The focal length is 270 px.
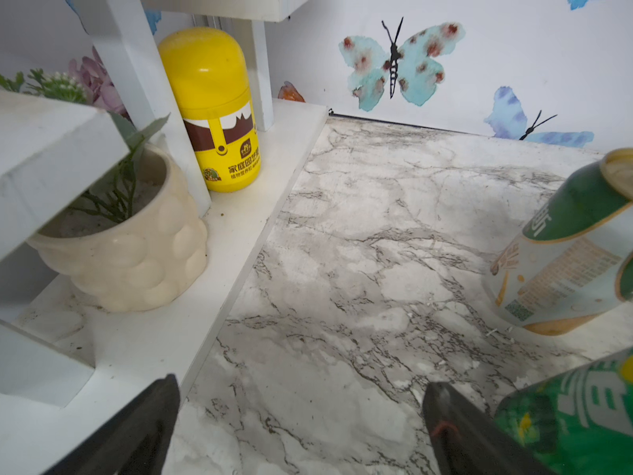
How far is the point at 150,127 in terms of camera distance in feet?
0.53

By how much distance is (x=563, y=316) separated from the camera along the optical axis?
0.603ft

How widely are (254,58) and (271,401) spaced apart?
0.31 meters

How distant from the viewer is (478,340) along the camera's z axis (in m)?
0.21

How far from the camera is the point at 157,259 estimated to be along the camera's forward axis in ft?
0.54

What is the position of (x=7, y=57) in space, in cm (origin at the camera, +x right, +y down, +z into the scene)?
(-25.4, -13.8, 20.4)

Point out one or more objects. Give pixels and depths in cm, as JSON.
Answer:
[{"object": "yellow jar", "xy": [211, 111], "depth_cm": 21.0}, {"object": "cream plant pot", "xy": [129, 255], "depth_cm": 15.0}, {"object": "white stepped shelf", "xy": [277, 135], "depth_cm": 34.0}, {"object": "bright green can", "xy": [594, 411], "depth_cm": 11.0}]

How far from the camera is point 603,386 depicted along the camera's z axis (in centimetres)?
11.1

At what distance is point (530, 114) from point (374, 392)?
39.6 centimetres

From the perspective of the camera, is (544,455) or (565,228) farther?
(565,228)

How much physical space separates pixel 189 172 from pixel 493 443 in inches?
9.41

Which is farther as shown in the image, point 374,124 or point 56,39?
point 374,124

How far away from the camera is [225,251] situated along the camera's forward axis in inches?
9.01

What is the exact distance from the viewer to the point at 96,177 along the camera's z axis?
0.09 m

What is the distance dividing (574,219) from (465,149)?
223mm

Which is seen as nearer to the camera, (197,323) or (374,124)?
(197,323)

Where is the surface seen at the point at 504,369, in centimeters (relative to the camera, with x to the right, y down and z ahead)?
(13.2, 8.8, 19.6)

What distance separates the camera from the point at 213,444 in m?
0.16
